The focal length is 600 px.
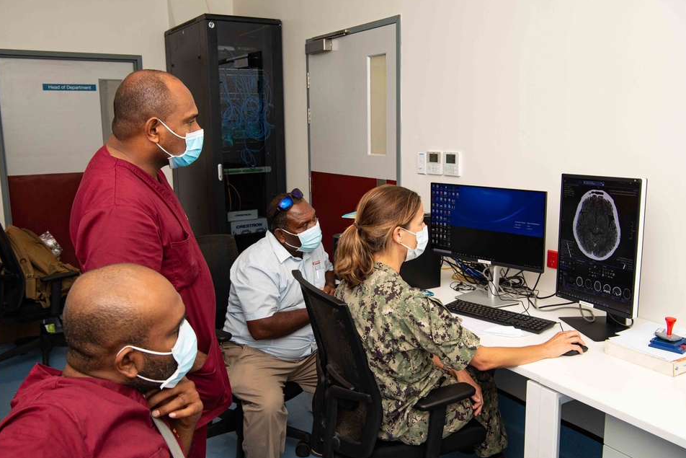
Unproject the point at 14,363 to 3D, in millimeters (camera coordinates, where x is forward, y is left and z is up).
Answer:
(3812, 2098, -857)

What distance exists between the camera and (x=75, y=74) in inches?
175

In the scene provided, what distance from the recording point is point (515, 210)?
2309 millimetres

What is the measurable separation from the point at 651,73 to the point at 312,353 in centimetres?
167

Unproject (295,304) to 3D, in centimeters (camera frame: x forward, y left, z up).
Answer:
(248, 20, -31)

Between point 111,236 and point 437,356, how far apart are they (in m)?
0.97

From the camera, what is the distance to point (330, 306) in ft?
5.73

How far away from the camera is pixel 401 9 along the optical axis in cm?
308

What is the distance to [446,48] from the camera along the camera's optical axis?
2.84m

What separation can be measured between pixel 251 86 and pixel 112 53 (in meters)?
1.24

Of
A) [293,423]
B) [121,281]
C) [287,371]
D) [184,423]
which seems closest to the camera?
[121,281]

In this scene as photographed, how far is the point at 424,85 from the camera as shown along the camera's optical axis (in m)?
2.99

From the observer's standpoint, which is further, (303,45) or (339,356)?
(303,45)

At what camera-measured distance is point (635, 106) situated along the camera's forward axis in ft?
6.93

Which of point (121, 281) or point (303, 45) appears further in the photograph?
point (303, 45)

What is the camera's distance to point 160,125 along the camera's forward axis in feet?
5.38

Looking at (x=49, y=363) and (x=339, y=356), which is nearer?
(x=339, y=356)

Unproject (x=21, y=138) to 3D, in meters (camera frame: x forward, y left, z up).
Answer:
(4.34, 2.34, 0.66)

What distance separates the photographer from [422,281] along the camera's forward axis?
104 inches

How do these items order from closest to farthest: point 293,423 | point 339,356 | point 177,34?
point 339,356 → point 293,423 → point 177,34

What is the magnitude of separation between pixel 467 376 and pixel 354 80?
80.8 inches

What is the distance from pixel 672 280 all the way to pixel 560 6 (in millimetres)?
1109

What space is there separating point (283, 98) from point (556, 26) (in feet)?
7.47
